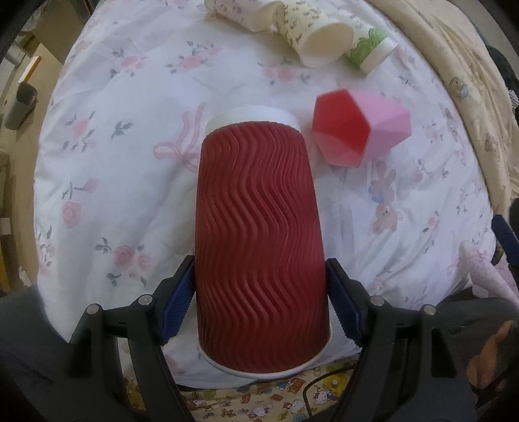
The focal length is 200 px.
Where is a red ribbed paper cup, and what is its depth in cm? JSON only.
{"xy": [262, 302], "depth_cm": 7.4}
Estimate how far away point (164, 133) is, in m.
0.144
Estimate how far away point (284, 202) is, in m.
0.086
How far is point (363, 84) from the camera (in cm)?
18.8
